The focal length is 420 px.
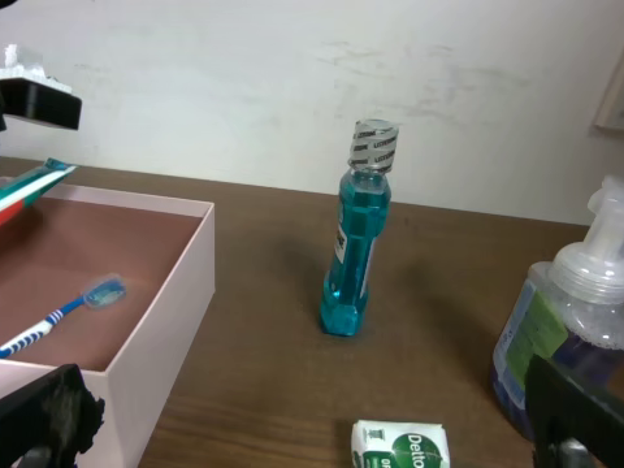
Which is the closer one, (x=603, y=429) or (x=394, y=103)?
(x=603, y=429)

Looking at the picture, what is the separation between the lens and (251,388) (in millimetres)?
304

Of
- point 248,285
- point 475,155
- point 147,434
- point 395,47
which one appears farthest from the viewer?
point 475,155

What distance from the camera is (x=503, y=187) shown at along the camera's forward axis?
2.014 feet

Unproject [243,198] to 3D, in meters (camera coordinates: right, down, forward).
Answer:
(-0.096, -0.050, 0.587)

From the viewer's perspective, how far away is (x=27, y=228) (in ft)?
1.231

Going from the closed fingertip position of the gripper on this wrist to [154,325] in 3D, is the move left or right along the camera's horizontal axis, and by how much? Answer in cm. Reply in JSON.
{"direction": "left", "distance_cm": 8.6}

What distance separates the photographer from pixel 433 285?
1.476 feet

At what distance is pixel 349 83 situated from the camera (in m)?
0.556

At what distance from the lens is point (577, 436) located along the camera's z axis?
7.3 centimetres

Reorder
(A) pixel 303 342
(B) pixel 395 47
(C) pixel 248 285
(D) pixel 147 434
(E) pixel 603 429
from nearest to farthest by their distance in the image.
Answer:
(E) pixel 603 429 → (D) pixel 147 434 → (A) pixel 303 342 → (C) pixel 248 285 → (B) pixel 395 47

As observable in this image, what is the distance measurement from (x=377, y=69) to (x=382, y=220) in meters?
0.309

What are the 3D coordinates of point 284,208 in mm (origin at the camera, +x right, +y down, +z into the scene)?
(-38, -34, 571)

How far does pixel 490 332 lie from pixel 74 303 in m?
0.368

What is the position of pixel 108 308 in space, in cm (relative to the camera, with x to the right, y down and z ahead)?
(-17.8, 6.5, 35.8)

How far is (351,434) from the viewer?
0.280 meters

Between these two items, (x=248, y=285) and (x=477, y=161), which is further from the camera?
(x=477, y=161)

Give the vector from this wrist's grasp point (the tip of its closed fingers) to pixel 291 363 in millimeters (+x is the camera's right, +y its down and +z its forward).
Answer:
(-11, 67, 235)

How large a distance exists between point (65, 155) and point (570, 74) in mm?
709

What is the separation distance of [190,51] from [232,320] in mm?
375

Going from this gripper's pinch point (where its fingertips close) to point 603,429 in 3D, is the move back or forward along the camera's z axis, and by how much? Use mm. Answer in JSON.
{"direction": "back", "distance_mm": 26}

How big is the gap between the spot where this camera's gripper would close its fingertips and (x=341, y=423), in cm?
21.6

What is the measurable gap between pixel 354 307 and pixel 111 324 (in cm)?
20.2

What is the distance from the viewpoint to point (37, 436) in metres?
0.069

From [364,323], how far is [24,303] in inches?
11.78

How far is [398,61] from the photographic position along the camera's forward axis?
1.775 feet

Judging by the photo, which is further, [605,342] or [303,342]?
[303,342]
